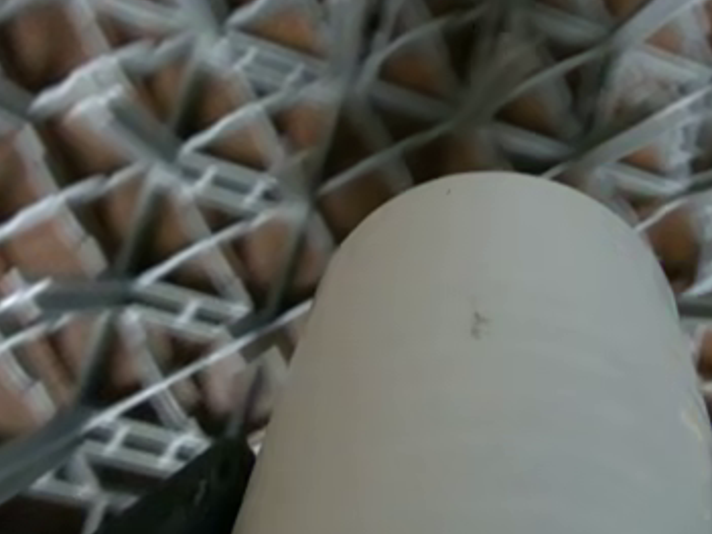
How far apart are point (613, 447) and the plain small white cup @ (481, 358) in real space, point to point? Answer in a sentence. I'd say 19 mm.
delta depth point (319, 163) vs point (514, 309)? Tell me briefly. 187 mm behind.
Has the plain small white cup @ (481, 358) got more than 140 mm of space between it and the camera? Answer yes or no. no
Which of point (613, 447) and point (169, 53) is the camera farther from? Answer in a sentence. The more distant is point (169, 53).
